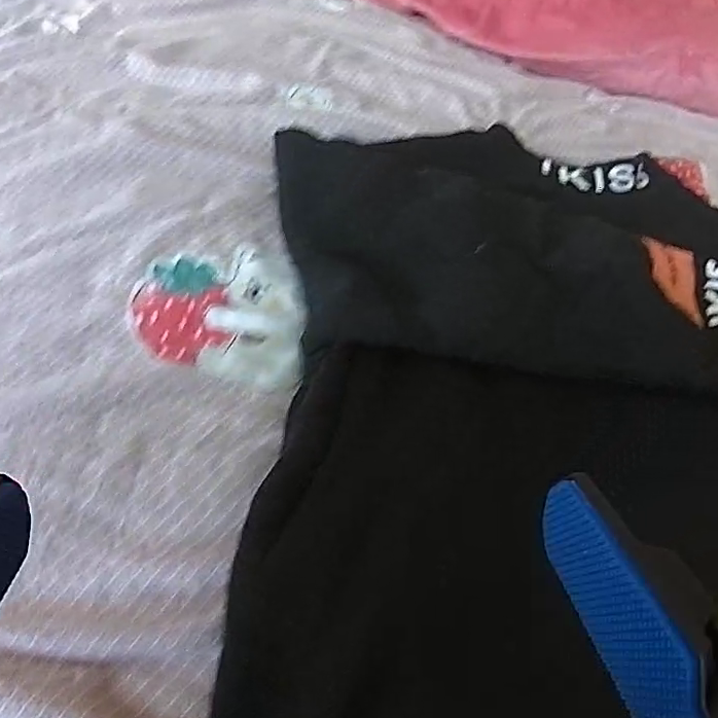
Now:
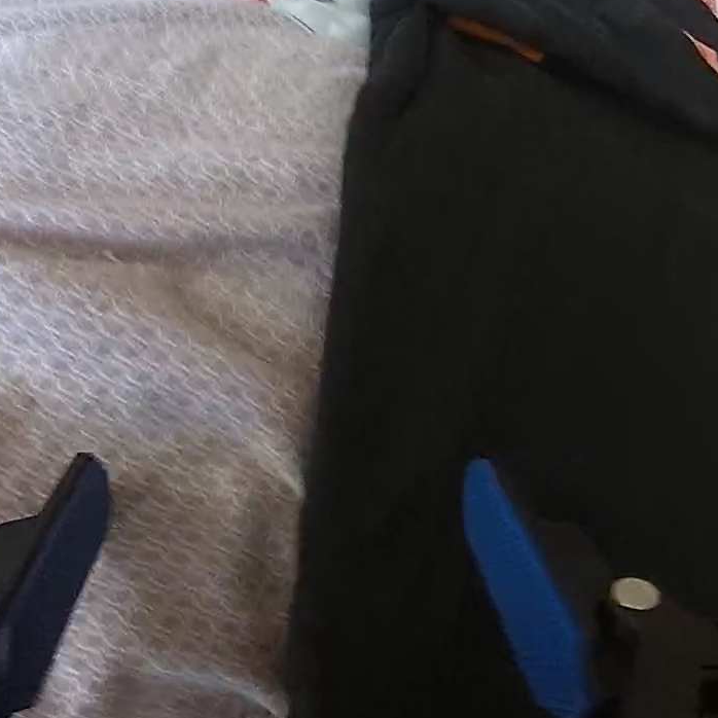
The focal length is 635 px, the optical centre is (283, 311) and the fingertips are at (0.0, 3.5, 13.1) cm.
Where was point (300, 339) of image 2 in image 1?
out of view
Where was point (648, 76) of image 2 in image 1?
[594, 342]
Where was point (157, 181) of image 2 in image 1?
[89, 596]
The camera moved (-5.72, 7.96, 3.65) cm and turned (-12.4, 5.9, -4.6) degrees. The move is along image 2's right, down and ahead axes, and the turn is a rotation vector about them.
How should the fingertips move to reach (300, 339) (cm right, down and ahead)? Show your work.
In image 1: out of view, so can't triangulate
Estimated depth ≈ 14.6 cm
Right of the camera = (x - centre x) × depth / focal length = (300 - 283) × 14.6 / 635 = 0.4 cm
Down from the camera = (y - centre y) × depth / focal length = (339 - 311) × 14.6 / 635 = 0.6 cm
From the fingertips = (right, down, depth) - fingertips = (0.4, 0.6, 14.6) - (0.0, 3.5, 13.1) = (0.4, -2.9, 1.5) cm
If I closed now, would that point be between the fingertips? no
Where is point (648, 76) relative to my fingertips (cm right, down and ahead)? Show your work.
In image 1: (594, 342)
Lens distortion: too large to triangulate
Estimated depth ≈ 25.9 cm
Right of the camera ≈ 17.9 cm
Down from the camera ≈ -11.5 cm
From the fingertips = (right, down, depth) - fingertips = (17.9, -11.5, 25.9) - (0.0, 3.5, 13.1) = (17.9, -15.0, 12.8) cm
If I closed now, would that point be between the fingertips? no
